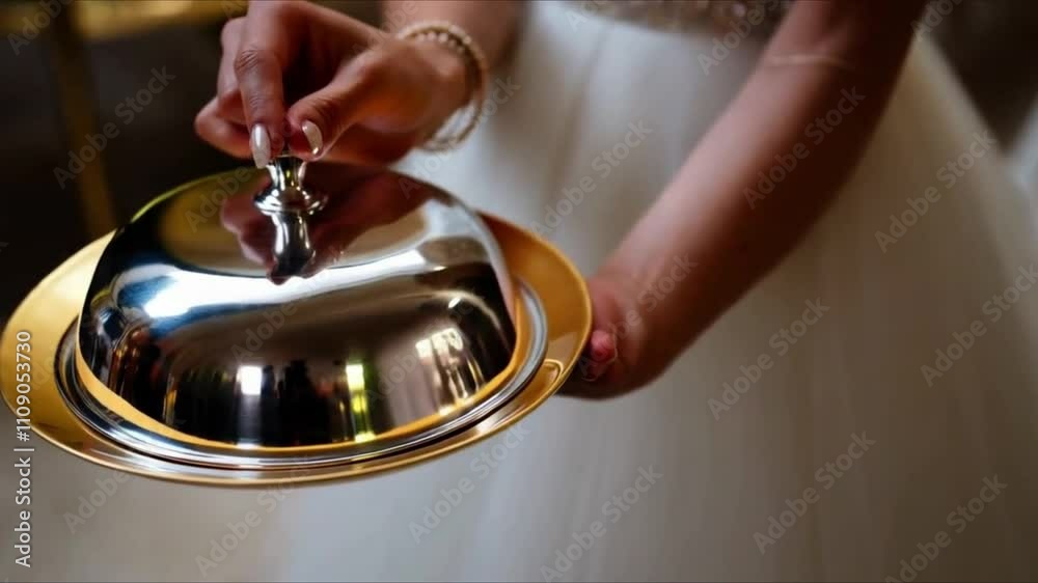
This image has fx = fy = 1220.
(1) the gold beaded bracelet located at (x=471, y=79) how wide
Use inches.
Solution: Maybe 2.4 inches.
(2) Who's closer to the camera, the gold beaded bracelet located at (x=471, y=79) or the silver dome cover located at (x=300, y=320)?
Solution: The silver dome cover, by the look of it.
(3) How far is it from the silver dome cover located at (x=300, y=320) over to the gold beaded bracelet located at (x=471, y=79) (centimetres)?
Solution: The distance is about 28.6 centimetres.
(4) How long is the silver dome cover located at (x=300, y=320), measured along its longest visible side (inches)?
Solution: I'd guess 8.0 inches.
